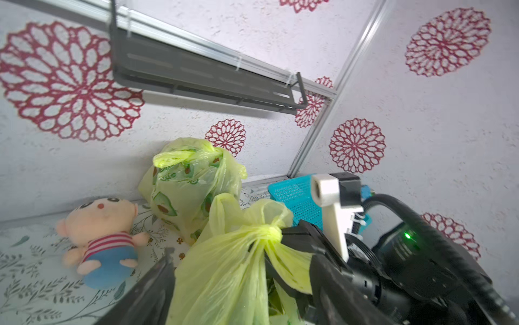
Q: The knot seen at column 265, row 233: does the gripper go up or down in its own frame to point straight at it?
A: Down
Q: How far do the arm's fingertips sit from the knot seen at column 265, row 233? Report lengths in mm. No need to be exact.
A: About 104 mm
